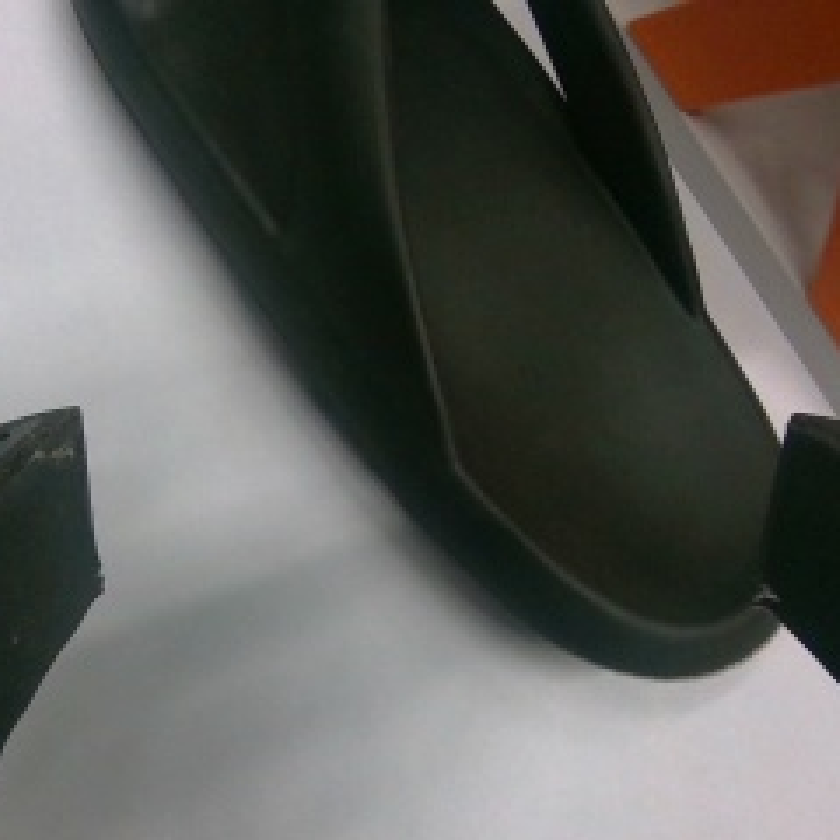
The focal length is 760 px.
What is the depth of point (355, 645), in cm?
16.9
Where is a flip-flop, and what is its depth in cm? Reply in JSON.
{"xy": [435, 208], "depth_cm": 18.7}
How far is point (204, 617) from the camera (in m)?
0.165
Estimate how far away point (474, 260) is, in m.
0.183
